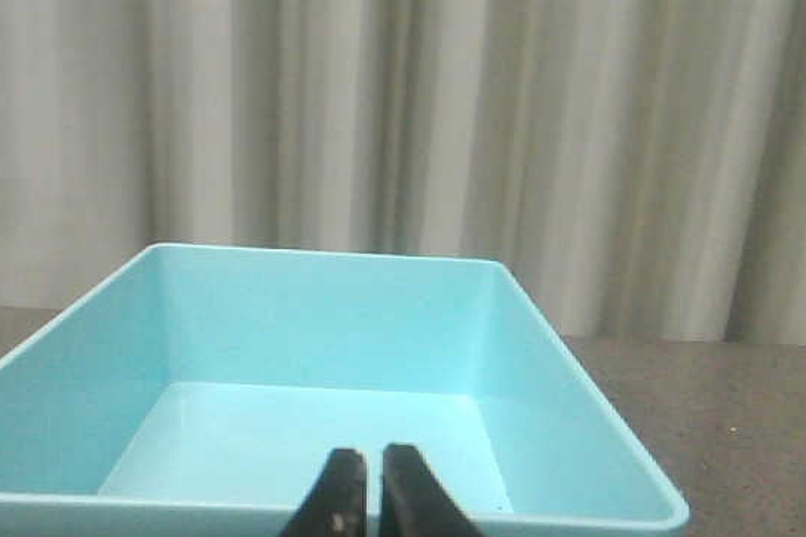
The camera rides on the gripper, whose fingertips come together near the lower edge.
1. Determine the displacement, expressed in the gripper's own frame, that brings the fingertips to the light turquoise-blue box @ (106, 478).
138 millimetres to the left; 142 millimetres down; 245 millimetres forward.
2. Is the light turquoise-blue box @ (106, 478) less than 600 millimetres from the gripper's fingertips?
Yep.
